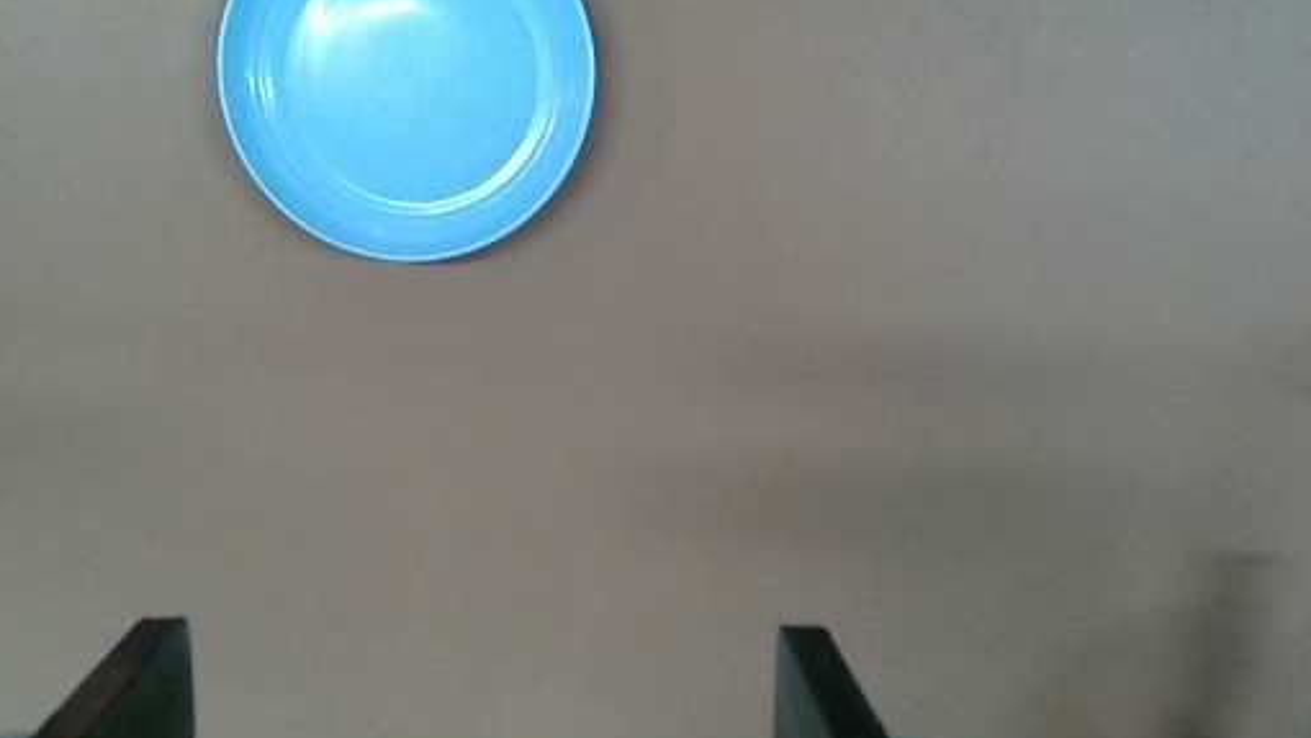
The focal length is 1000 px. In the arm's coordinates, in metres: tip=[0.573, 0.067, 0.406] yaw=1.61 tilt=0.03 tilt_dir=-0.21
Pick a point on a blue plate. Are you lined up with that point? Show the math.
Blue plate: pixel (407, 39)
Going straight down, the gripper lands at: (539, 286)
Error right in the picture ≈ -0.069 m
Error up in the picture ≈ 0.137 m
Picture right, in the arm's axes = (cos(yaw), sin(yaw)) = (cos(1.61), sin(1.61)) = (-0.039, 0.999)
Picture up, in the arm's axes = (-sin(yaw), cos(yaw)) = (-0.999, -0.039)
Move = error right * picture right + error up * picture up = -0.069 * (-0.039, 0.999) + 0.137 * (-0.999, -0.039) = (-0.134, -0.074) m
Target = tip + move = (0.573, 0.067) + (-0.134, -0.074) = (0.439, -0.007) m
Distance to move = sqrt((-0.134)^2 + (-0.074)^2) = 0.153 m
Lined up (within 0.02 m)? 0.153 >= 0.02, so no
